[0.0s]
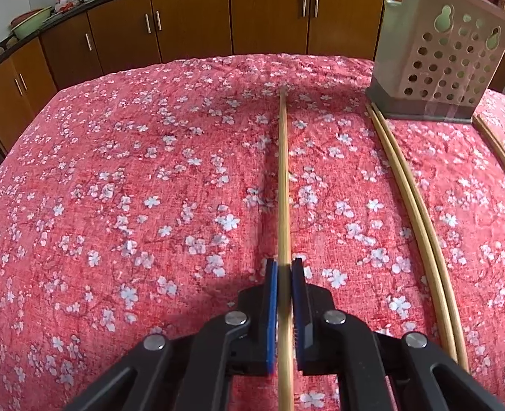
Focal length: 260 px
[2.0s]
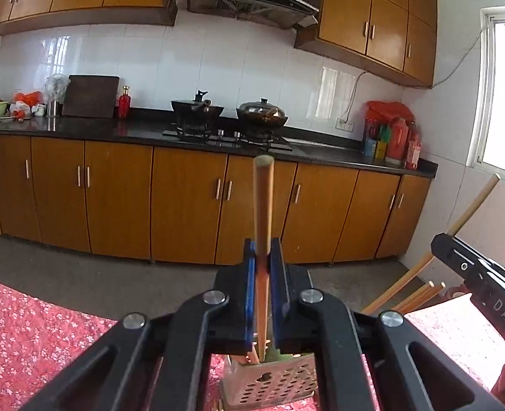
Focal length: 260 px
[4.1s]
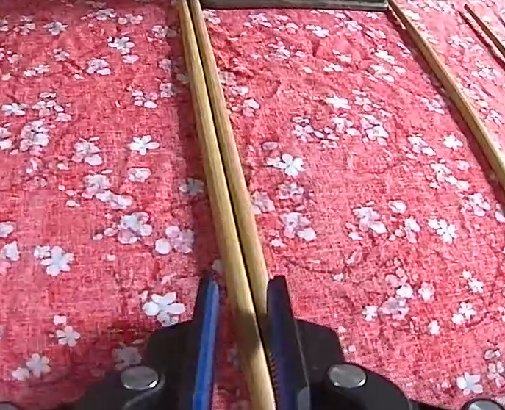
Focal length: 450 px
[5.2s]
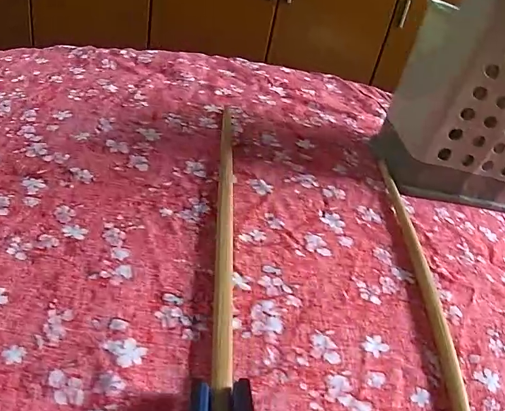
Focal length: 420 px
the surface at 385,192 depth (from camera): 23.0 cm
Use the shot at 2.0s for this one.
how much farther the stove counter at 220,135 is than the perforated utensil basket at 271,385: 116.9 cm
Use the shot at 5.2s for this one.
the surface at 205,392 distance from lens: 10.4 cm
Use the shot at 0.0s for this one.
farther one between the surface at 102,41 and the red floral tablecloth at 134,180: the surface at 102,41
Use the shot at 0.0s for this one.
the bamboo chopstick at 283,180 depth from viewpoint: 16.4 cm
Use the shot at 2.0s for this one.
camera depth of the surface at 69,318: 33.0 cm
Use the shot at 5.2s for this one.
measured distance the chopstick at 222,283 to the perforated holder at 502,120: 18.0 cm
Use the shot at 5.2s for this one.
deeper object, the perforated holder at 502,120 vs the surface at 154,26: the surface at 154,26
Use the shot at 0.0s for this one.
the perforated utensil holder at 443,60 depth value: 15.9 cm
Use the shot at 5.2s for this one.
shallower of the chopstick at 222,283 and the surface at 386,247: the chopstick at 222,283
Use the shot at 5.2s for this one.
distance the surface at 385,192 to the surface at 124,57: 21.6 cm
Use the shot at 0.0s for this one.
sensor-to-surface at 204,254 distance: 14.4 cm
